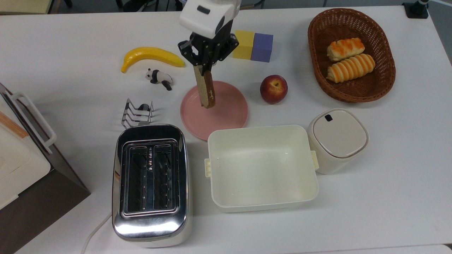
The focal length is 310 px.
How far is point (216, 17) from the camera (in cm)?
51.2
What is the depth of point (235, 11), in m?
0.55
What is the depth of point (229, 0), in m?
0.52
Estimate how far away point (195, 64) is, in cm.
67.2
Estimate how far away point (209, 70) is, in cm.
71.3
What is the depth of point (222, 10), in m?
0.52
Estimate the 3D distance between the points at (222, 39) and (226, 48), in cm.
7.2
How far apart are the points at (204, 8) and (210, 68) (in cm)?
20.3
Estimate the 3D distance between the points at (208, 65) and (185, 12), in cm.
20.2
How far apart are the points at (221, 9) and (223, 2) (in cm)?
1.2
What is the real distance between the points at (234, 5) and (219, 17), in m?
0.04
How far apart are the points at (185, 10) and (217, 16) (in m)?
0.05
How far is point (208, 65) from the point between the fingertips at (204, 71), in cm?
2.5
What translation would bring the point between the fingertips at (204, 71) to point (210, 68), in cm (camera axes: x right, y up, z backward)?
1.6, 0.4, 1.9
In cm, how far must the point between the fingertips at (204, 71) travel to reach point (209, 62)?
3.6
